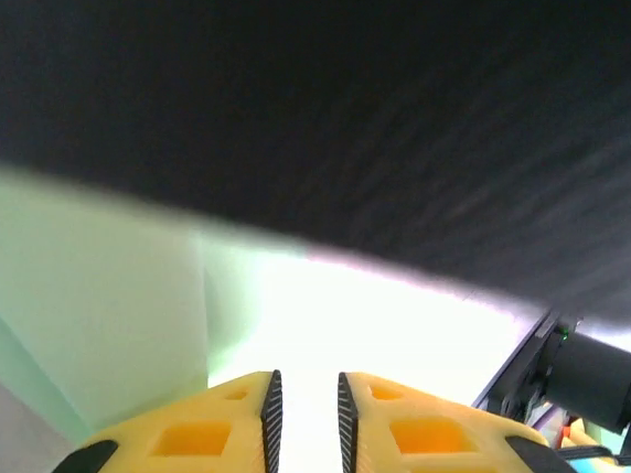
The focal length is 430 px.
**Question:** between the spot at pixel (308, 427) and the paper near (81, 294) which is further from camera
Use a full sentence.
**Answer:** Of the spot at pixel (308, 427) and the paper near (81, 294), the more remote from the camera is the spot at pixel (308, 427).

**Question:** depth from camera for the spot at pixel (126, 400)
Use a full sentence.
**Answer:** The spot at pixel (126, 400) sits 8.3 cm from the camera.

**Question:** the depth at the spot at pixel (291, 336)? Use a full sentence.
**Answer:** The estimated depth of the spot at pixel (291, 336) from the camera is 11.9 cm.

